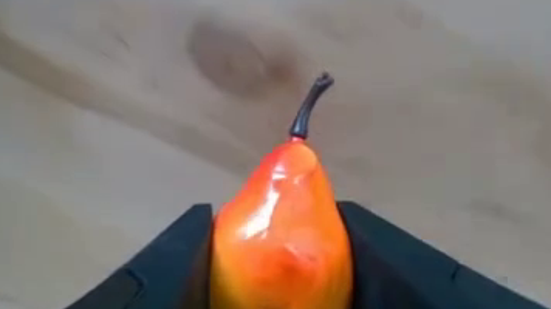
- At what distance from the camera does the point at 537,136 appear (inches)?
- 6 in.
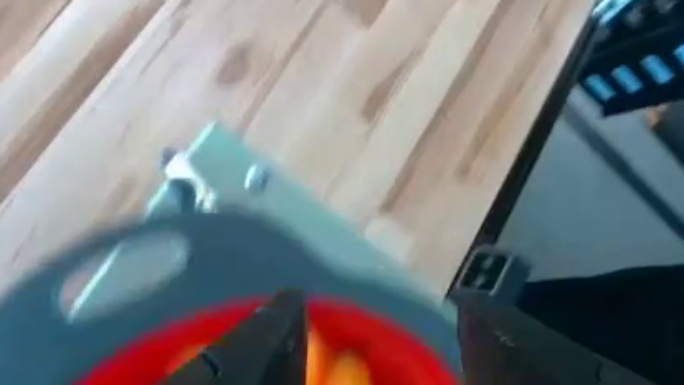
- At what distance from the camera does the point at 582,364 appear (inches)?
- 3 in.
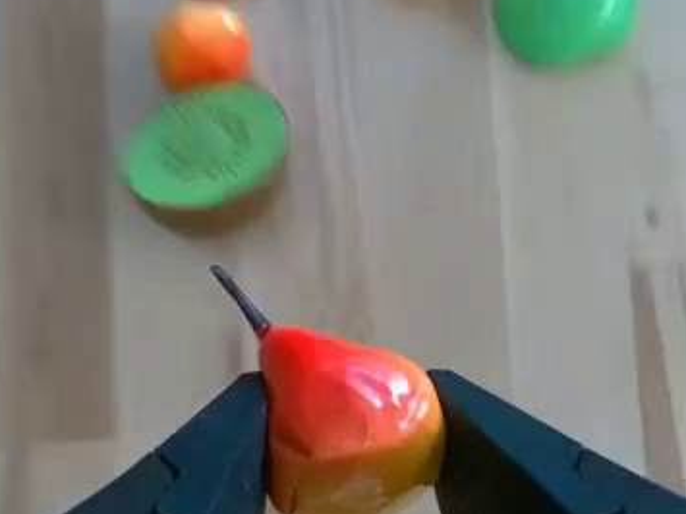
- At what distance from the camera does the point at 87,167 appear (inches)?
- 8 in.
